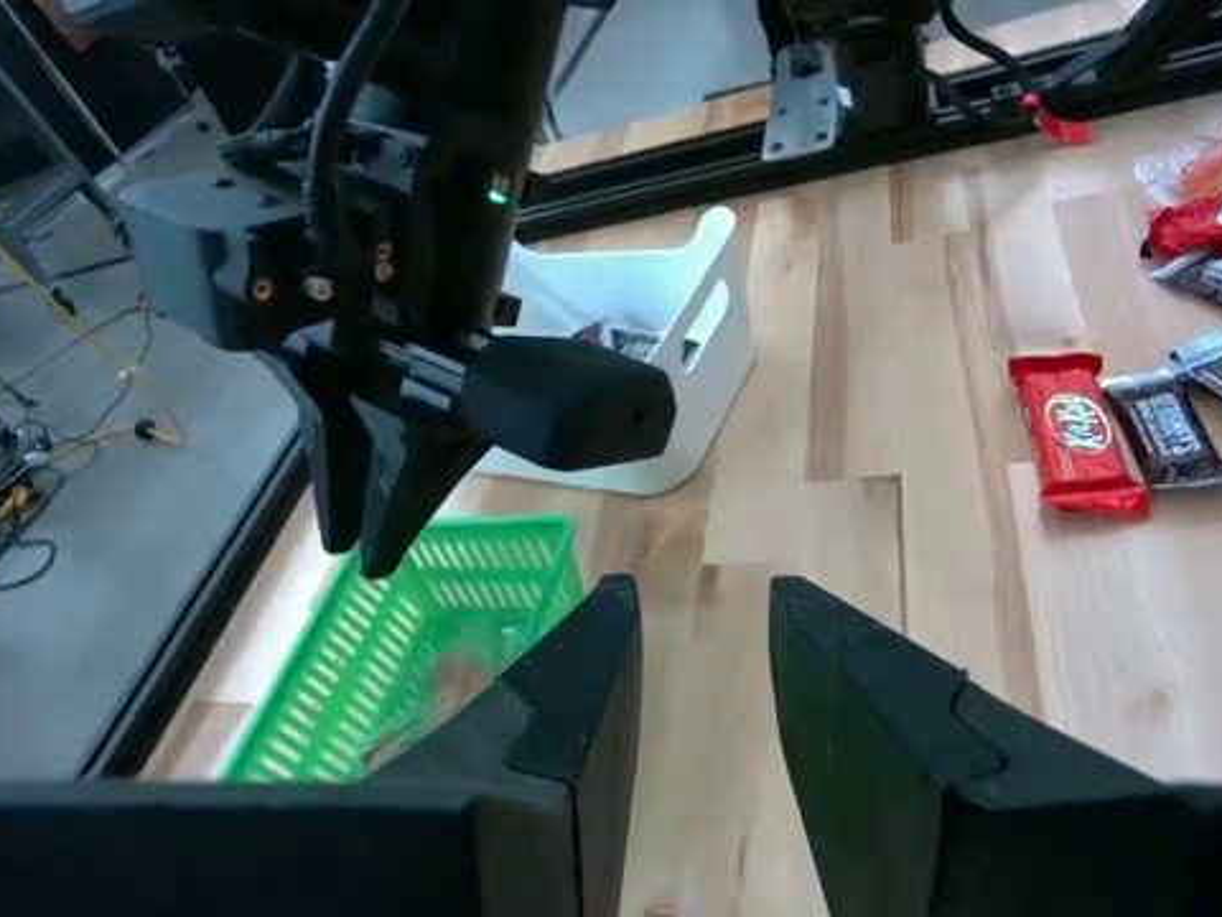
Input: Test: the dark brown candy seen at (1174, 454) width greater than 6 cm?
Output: no
